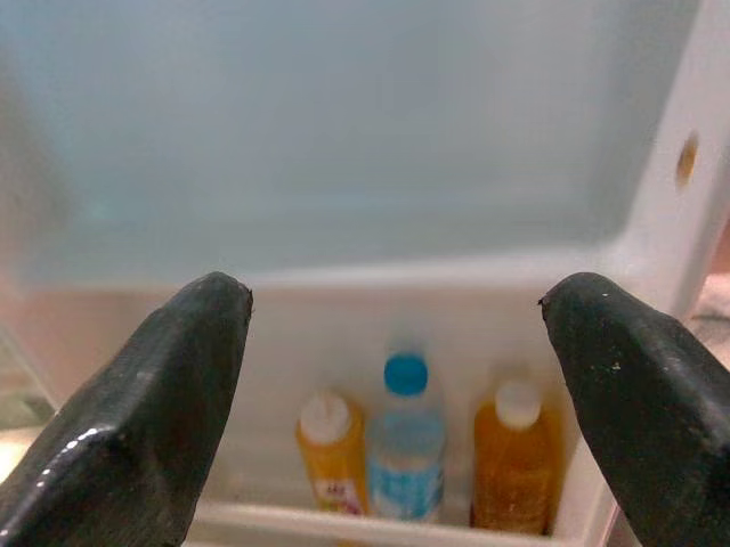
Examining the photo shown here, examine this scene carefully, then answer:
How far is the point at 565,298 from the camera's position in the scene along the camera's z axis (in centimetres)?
9.1

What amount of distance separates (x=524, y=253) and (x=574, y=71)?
0.253ft

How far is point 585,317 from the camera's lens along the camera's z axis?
0.084 m

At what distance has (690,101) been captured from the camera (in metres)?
0.157

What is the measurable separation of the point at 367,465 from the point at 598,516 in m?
0.157

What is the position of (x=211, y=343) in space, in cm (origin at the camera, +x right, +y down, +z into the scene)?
(-2.6, 1.3, 7.7)

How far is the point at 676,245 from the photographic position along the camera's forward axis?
0.167 m

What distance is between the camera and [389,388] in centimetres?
31.4

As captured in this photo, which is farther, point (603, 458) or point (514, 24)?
point (514, 24)

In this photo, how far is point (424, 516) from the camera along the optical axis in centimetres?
34.0

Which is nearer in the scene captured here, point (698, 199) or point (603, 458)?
point (603, 458)

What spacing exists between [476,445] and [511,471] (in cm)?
3.0

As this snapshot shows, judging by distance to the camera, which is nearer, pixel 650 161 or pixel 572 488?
pixel 650 161

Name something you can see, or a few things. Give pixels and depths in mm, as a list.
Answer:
- orange bottle (516, 457): 306 mm
- yellow bottle (332, 450): 348 mm
- blue-capped bottle (404, 450): 320 mm

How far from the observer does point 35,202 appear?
25.4 centimetres

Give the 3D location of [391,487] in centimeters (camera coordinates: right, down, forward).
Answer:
(1.9, 15.8, 33.2)

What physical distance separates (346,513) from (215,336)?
0.343 metres

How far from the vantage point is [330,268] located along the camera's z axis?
217mm
